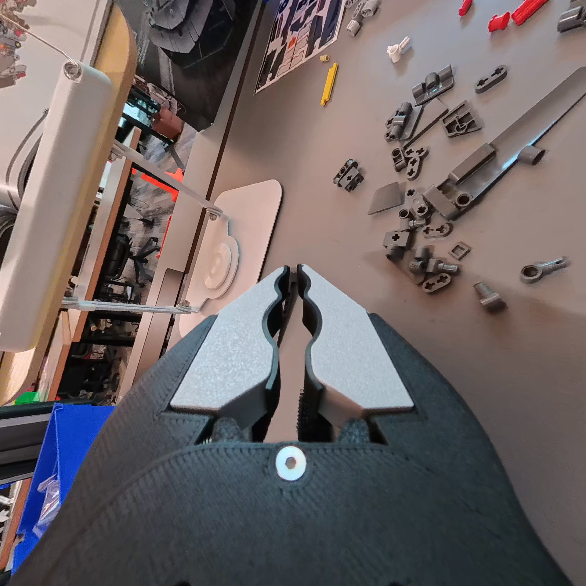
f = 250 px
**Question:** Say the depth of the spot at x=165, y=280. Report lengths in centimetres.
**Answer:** 47.7

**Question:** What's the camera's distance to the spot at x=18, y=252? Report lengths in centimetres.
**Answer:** 16.4

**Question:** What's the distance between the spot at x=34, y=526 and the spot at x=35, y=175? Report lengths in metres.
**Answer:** 0.581

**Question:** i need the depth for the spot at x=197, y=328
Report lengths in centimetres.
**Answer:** 8.9

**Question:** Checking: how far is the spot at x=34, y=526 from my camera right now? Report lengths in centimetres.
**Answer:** 40.5

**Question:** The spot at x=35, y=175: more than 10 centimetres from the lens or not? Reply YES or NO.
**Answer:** YES

